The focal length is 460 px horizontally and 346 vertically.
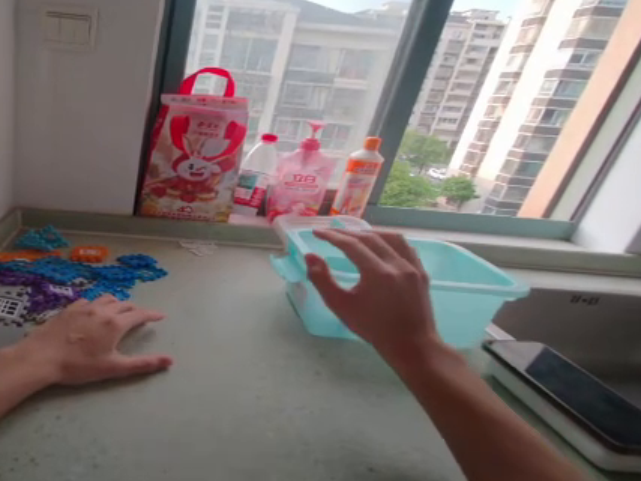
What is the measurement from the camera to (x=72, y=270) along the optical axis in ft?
1.933

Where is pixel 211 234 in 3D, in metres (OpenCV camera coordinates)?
(-0.190, -0.011, 0.819)

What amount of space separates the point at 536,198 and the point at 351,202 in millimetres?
564

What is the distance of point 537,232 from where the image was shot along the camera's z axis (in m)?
1.262

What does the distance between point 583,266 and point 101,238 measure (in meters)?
0.966

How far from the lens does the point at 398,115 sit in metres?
0.952

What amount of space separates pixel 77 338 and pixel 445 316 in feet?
1.538

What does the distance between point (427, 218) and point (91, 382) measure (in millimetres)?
944

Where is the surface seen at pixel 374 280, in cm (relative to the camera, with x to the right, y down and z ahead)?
(3.8, 4.3, 43.2)

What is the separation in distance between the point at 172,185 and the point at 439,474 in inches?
22.83

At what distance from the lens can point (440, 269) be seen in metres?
0.728

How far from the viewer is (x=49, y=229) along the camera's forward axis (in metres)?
0.670

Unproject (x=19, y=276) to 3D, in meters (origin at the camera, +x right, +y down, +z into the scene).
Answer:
(-0.369, 0.067, 0.509)

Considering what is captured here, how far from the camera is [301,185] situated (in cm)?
88.1

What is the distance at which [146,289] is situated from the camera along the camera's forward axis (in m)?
0.603

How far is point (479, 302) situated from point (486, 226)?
632 millimetres

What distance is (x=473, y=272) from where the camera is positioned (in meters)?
0.688

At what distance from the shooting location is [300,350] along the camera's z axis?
56.9 centimetres
